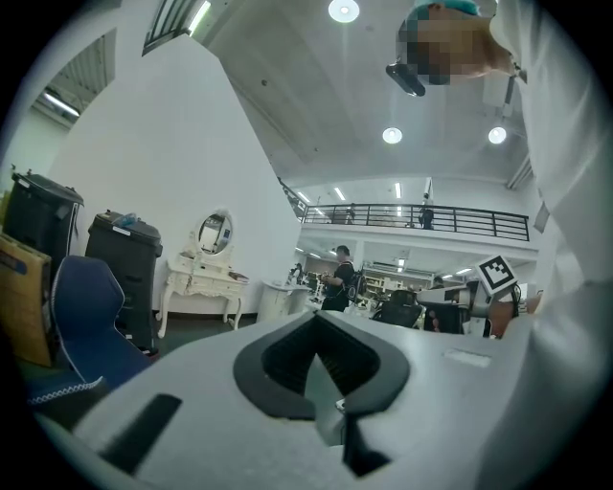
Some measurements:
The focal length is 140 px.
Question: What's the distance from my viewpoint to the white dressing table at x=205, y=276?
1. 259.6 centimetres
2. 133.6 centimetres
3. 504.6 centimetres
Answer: 2

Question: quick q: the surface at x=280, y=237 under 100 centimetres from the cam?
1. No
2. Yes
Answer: 1

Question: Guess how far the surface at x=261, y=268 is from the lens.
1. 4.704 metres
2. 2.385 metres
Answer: 2

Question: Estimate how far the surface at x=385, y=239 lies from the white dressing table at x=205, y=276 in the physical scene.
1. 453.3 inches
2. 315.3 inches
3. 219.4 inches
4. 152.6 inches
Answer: 4

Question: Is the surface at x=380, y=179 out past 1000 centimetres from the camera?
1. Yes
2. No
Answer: 2

